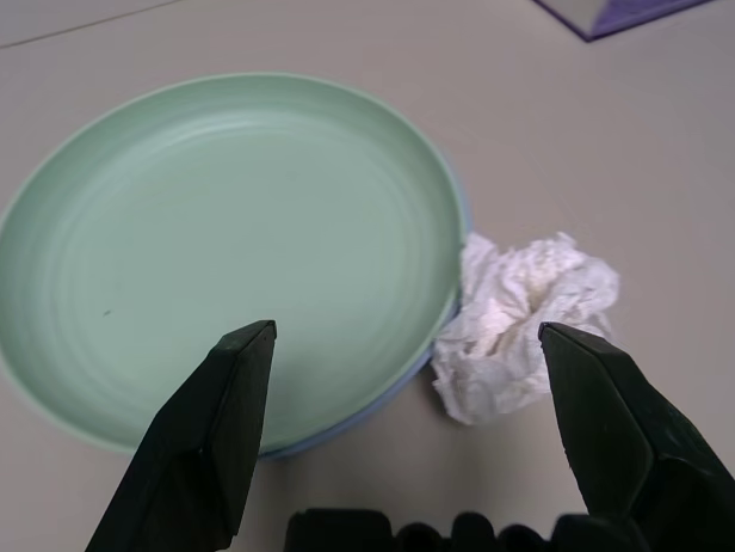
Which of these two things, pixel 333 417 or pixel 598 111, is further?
pixel 598 111

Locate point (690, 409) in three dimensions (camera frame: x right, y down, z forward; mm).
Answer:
(122, 50, 176)

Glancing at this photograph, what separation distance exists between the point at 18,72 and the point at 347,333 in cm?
31.0

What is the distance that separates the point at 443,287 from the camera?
0.186 meters

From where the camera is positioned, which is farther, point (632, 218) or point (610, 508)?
point (632, 218)

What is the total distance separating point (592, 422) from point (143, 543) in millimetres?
80

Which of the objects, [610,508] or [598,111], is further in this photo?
[598,111]

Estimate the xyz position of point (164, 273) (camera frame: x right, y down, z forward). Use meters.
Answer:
(-0.092, -0.001, 0.209)

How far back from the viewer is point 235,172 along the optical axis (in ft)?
0.783

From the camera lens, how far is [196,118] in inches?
9.80

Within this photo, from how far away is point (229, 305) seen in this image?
0.199 metres

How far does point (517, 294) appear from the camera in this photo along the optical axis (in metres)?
0.163

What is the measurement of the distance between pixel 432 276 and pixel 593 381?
0.106 metres

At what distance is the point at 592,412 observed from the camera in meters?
0.091

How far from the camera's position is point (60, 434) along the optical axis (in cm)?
18.2

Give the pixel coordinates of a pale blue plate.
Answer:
[375,406]

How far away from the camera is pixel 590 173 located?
0.241 meters

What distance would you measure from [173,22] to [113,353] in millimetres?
269
